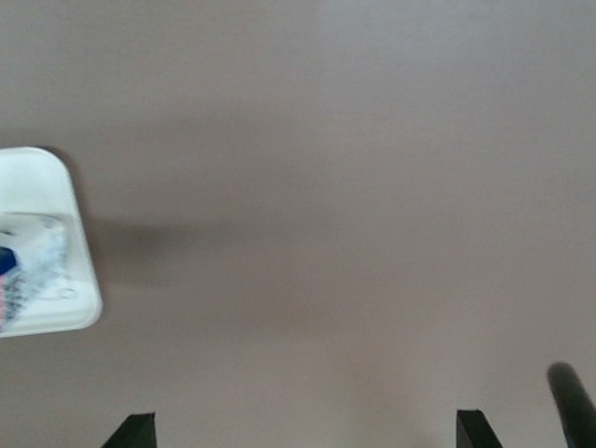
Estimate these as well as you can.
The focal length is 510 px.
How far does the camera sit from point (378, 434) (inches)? 27.9
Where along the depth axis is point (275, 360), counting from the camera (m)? 0.667
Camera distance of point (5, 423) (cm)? 69.6
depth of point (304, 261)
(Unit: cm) 62.3
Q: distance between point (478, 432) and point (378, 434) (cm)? 63.3
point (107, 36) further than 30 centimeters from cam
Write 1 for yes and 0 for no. 1
